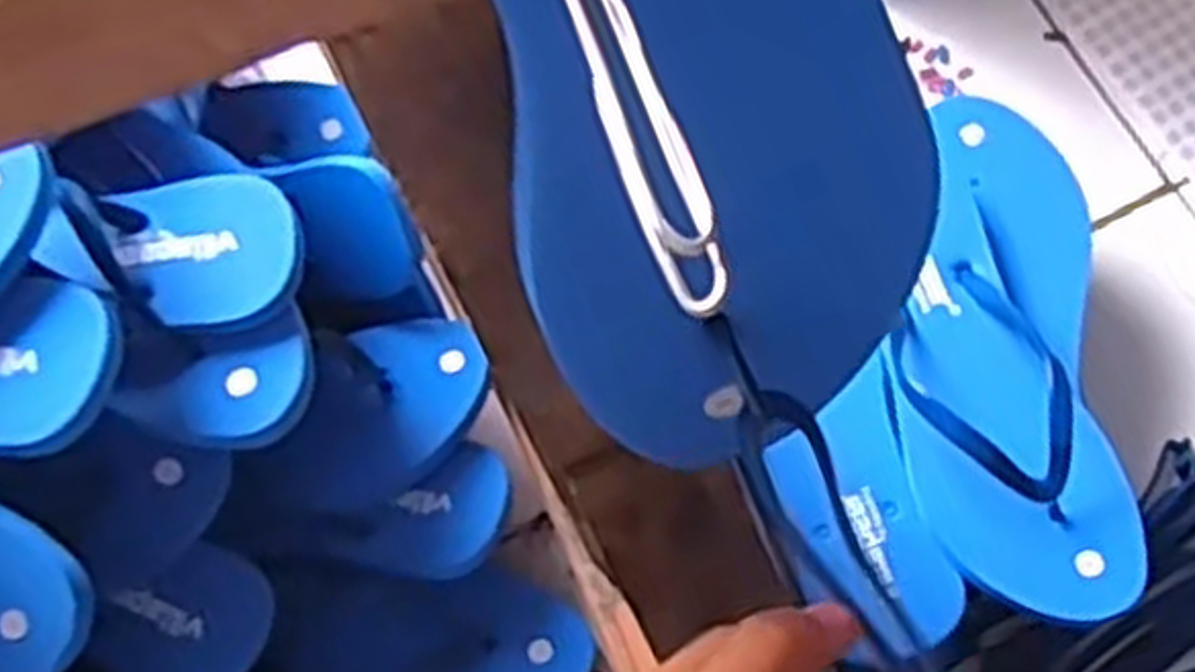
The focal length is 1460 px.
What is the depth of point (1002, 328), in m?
0.665
